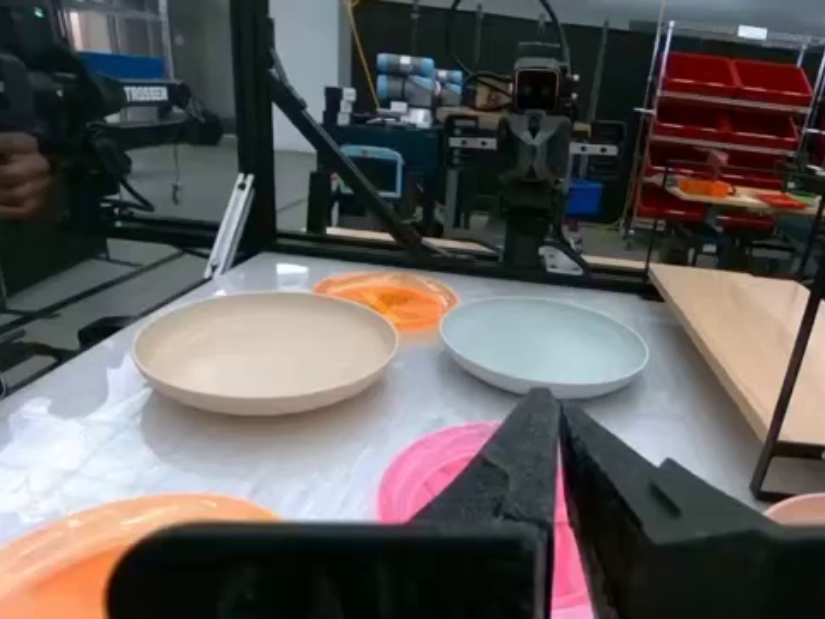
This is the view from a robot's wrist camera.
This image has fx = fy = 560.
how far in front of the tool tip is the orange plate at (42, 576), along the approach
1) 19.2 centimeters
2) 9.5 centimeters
2
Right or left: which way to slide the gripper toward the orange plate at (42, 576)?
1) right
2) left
2
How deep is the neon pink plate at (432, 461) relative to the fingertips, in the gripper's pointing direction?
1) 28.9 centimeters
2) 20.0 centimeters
2
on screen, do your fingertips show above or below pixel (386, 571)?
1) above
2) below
1
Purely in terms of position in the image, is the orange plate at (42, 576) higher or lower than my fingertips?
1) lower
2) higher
1
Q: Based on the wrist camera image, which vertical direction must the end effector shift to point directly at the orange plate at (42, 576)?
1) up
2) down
2
